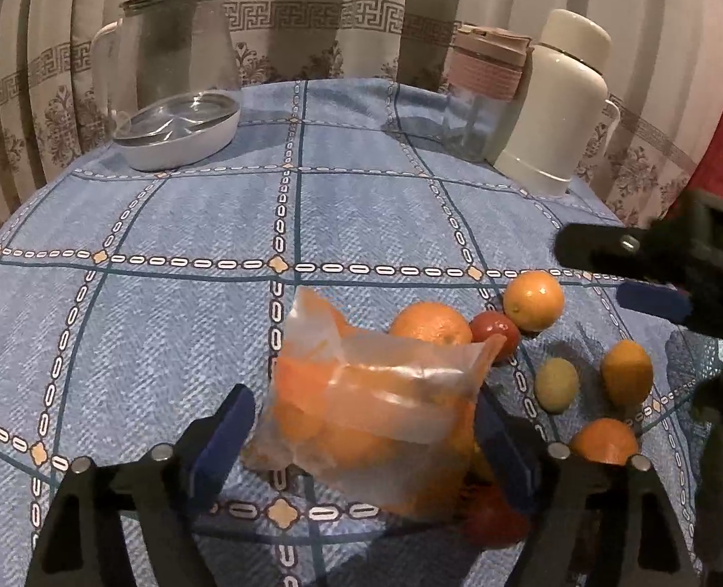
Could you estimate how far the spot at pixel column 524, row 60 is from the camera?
About 0.254 metres.
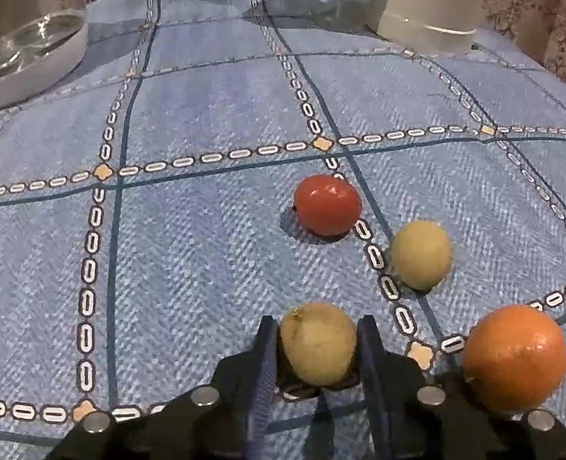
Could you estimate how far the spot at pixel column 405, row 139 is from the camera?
About 0.210 metres.
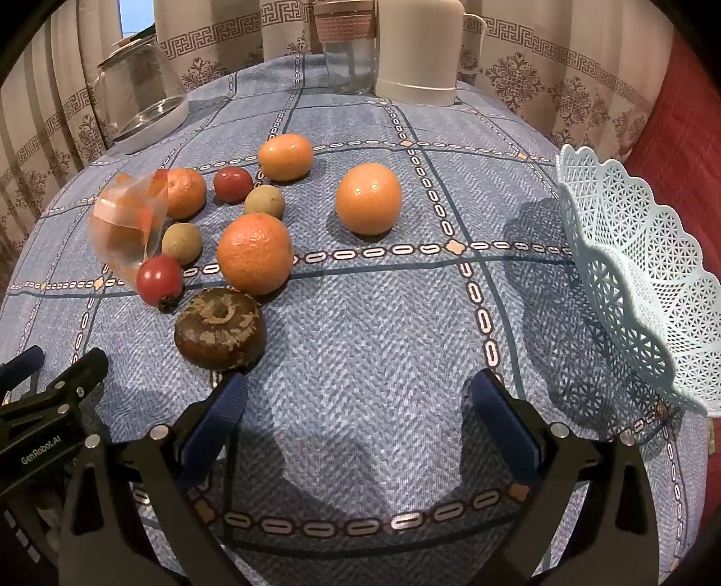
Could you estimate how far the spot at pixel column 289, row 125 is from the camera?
About 0.249 metres.
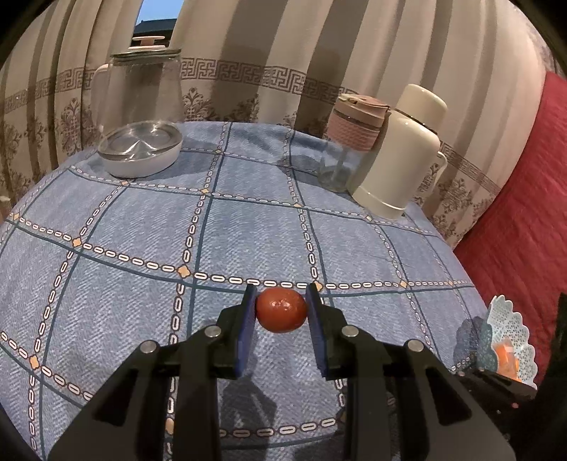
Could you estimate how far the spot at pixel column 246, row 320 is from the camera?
About 0.090 metres.
